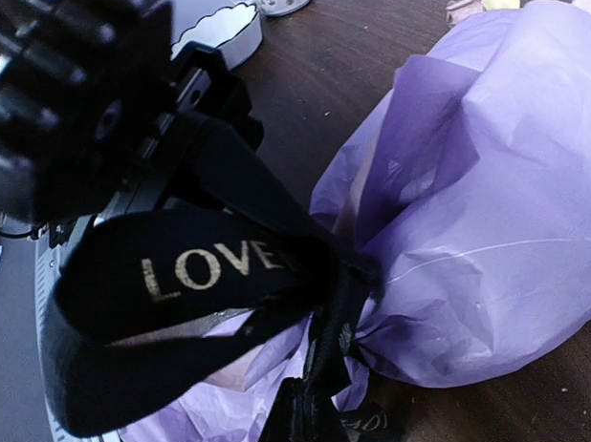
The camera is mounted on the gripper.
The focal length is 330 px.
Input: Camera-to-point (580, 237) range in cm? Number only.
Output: 8.7
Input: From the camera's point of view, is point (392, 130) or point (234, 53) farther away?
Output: point (234, 53)
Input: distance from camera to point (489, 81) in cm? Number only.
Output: 11.7
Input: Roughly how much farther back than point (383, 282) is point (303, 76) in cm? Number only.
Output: 20.0
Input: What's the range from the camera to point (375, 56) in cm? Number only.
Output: 30.1
